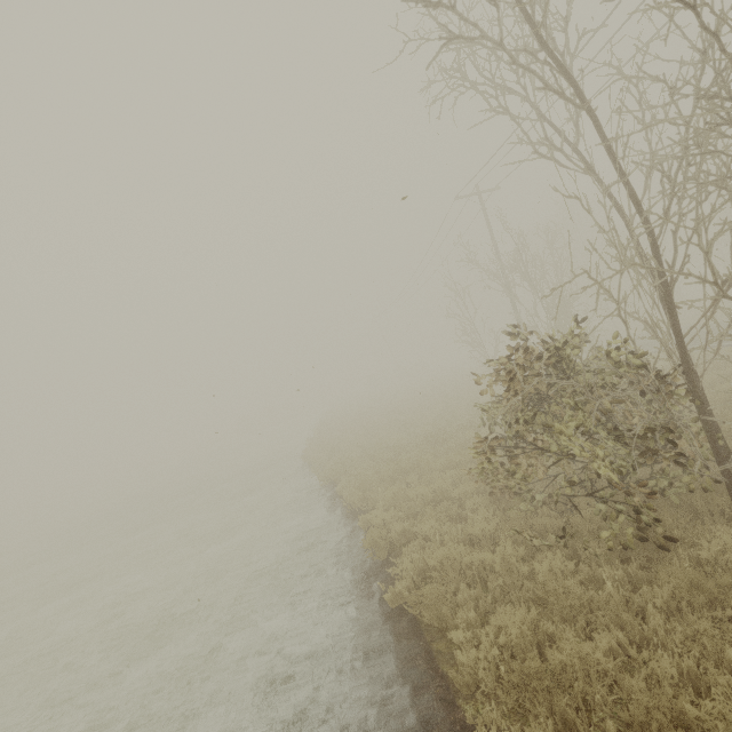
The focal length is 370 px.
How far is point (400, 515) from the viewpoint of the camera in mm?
8883

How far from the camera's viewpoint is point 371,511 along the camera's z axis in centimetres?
980

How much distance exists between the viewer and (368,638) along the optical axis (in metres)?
5.72

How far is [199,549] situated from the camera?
41.9 feet

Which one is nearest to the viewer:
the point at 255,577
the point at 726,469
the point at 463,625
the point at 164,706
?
the point at 463,625

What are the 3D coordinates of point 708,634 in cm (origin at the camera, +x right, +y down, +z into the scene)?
(339, 266, 363)

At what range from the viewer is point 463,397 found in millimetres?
23672

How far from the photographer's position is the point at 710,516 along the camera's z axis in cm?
557

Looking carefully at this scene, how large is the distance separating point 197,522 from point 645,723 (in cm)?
1672

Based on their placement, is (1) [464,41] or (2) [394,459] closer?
(1) [464,41]

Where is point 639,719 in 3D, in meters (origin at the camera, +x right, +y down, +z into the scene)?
(2.28, 2.95, 3.05)

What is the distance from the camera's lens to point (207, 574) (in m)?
10.6

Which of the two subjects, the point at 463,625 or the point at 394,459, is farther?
the point at 394,459

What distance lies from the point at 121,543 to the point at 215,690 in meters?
13.6

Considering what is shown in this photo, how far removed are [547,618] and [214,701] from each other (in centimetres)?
523

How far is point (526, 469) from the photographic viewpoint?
6.03 metres

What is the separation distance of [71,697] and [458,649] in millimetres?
7785

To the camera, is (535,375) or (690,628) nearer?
(690,628)

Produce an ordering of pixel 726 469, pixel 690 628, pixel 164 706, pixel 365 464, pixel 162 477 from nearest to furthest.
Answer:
pixel 690 628 → pixel 726 469 → pixel 164 706 → pixel 365 464 → pixel 162 477

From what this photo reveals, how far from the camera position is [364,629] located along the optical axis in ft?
19.5
